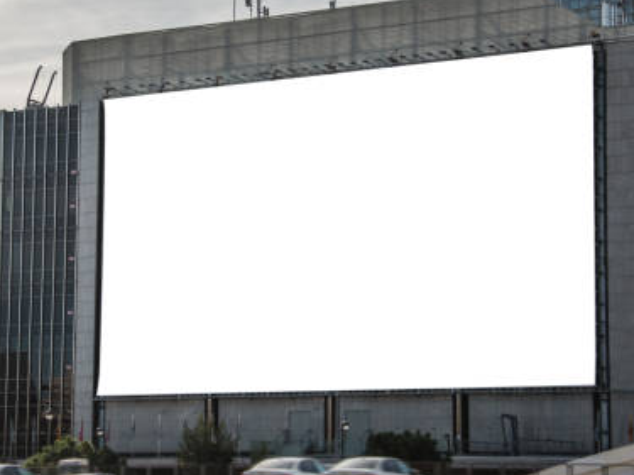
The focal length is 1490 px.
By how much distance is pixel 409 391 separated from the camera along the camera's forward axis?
7984 cm

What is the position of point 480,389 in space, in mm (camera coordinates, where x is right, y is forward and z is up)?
(8504, 77911, -7899)

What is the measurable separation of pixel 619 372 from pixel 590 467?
24261 millimetres

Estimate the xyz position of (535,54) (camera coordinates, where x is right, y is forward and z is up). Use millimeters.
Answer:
(11284, 77760, 9458)

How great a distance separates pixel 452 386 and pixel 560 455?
790cm

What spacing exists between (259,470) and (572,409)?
42962 mm

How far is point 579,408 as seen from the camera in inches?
3159

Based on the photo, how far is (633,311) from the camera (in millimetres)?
80339

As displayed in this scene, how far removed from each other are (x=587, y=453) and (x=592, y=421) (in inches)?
72.1

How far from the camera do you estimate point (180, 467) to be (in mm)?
79454

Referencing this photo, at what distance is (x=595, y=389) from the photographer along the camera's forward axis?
255 feet

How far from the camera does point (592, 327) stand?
2961 inches

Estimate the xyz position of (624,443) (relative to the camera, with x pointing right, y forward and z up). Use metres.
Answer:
(16.19, 79.34, -10.86)

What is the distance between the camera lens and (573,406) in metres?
80.3

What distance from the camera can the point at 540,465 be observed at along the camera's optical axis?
78.4m

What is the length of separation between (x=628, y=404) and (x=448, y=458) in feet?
32.7

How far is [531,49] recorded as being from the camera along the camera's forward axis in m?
78.0
